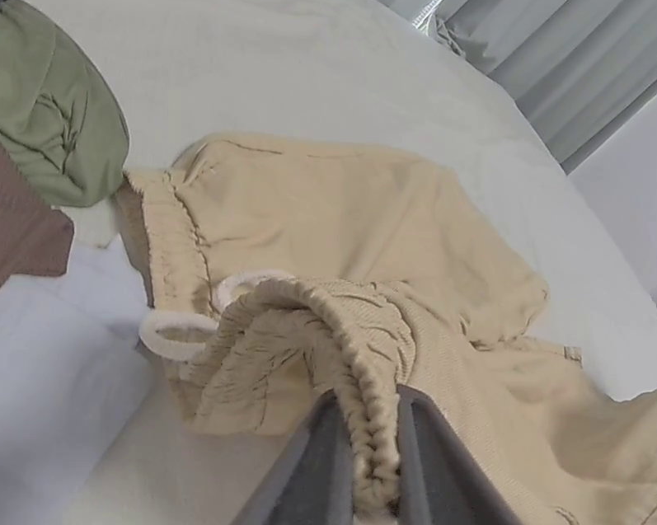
camera-to-surface at (513,6) distance: 1210 millimeters
lens-to-surface at (161,8) distance: 367 millimeters
depth to the surface at (514,281): 457 millimeters
far object the surface at (42,454) vs the surface at (416,94): The surface at (416,94)
the surface at (340,411) z-depth: 88 millimeters
